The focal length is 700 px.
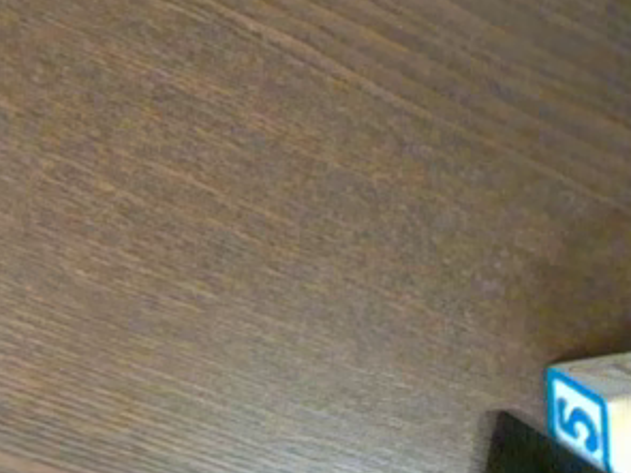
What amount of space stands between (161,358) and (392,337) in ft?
0.238

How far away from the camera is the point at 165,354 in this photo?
0.689ft

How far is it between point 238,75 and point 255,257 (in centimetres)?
5.5

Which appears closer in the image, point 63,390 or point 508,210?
point 63,390

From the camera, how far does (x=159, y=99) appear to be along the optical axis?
19.9 cm

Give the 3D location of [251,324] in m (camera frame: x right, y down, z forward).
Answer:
(-0.020, 0.027, 0.215)

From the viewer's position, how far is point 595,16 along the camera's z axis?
0.227 m

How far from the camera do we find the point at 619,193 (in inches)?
9.36

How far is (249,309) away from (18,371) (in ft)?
0.238

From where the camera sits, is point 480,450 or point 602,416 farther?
point 480,450

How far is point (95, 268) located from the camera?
0.201 m

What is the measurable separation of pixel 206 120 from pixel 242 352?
0.072m

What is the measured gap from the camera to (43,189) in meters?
0.194

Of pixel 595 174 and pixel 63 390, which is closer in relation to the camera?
pixel 63 390

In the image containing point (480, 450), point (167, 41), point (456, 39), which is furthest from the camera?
point (480, 450)

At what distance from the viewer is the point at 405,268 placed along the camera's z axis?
22.4 cm

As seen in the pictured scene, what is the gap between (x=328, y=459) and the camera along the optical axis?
0.228 meters

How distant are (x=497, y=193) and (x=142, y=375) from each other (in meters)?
0.124

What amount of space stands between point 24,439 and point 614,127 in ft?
0.682

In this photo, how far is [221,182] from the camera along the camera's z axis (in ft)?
0.678

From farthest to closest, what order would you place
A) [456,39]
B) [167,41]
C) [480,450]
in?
[480,450]
[456,39]
[167,41]

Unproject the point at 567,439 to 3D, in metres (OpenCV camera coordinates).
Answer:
(0.077, 0.063, 0.233)

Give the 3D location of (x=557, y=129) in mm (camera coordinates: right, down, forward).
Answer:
(74, -34, 230)
